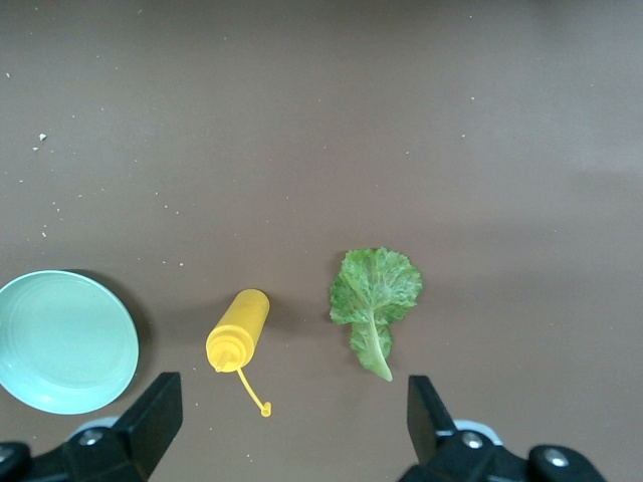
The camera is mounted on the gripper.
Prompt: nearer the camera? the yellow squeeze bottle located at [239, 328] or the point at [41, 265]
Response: The yellow squeeze bottle located at [239, 328].

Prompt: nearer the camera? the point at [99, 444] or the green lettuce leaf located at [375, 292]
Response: The point at [99, 444].

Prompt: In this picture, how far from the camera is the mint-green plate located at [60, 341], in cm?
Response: 52.1 cm.

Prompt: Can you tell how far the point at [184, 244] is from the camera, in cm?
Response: 50.3 cm.

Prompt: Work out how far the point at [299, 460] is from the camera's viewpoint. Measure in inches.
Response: 22.1 in.

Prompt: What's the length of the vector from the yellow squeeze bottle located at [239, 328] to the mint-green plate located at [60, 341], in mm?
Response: 312 mm.

